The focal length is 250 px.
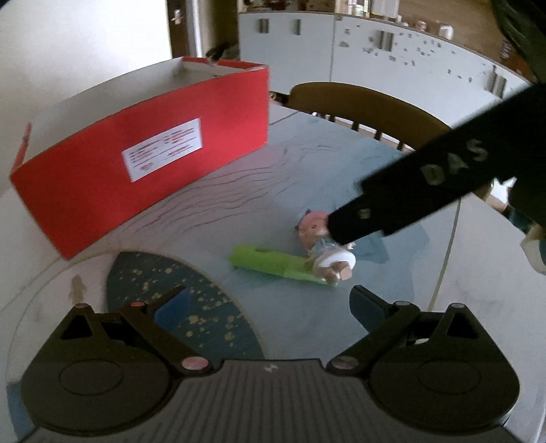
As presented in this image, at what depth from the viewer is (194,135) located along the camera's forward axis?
0.231m

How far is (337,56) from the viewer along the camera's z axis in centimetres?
154.4

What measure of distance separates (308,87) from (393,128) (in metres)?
0.193

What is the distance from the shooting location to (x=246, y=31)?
1848mm

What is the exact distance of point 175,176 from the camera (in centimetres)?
24.6

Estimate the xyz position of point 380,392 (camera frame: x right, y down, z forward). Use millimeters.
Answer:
(25, 37, 45)

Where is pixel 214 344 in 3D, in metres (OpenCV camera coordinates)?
(-0.037, 0.077, 0.152)

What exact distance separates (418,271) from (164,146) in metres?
0.250

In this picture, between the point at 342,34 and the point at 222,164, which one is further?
the point at 342,34

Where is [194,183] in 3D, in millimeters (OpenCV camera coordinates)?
(-82, -47, 268)

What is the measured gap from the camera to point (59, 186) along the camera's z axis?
152 mm

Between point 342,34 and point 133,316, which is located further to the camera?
point 342,34

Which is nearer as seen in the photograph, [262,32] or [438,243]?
[438,243]

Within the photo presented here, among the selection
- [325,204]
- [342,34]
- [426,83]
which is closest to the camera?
[325,204]

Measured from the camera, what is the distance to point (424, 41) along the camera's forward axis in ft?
3.513

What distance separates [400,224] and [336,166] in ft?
0.689

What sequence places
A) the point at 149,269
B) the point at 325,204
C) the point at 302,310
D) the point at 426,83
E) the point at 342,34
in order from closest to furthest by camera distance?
the point at 302,310, the point at 149,269, the point at 325,204, the point at 426,83, the point at 342,34

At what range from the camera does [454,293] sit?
171mm

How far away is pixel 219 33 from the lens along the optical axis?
2301 mm

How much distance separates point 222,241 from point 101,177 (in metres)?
0.122

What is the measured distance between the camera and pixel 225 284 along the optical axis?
18.4 cm

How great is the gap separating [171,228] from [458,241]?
0.934 feet

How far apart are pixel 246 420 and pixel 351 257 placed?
131 mm
